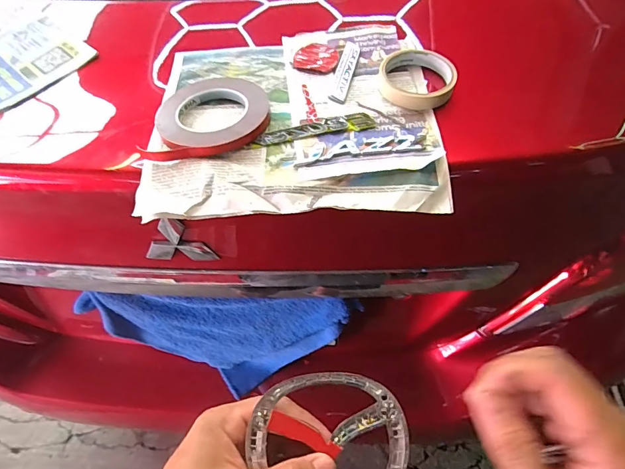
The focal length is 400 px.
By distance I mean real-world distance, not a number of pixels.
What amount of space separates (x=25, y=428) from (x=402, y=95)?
1.61m

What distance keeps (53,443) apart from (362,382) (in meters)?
1.46

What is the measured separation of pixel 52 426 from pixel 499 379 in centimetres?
158.5

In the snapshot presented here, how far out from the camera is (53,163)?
57.6 cm

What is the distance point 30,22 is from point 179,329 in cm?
52.4

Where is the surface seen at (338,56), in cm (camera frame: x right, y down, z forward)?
(3.3, -22.9, 51.9)

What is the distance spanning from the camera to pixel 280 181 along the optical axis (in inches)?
15.89

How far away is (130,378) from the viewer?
0.81 meters

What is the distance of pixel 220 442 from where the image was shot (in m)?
0.25

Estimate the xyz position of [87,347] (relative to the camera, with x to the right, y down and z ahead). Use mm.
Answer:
(-430, 216, 769)

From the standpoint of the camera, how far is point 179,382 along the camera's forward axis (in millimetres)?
836

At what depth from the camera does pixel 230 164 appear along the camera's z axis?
0.42 meters

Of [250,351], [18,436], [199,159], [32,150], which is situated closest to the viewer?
[199,159]

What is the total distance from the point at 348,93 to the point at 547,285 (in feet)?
1.32

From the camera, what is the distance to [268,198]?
1.305 feet

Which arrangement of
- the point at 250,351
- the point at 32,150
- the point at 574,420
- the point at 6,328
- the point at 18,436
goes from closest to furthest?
the point at 574,420, the point at 32,150, the point at 250,351, the point at 6,328, the point at 18,436

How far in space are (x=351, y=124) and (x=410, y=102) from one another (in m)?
0.08

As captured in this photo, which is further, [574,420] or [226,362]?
[226,362]

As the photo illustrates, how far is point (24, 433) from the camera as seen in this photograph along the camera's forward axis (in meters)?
1.34

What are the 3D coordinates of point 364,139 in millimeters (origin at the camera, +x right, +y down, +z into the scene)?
(57, -103, 434)

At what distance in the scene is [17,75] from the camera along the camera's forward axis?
1.784ft

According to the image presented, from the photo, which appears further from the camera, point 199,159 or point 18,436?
point 18,436

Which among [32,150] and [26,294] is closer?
[32,150]
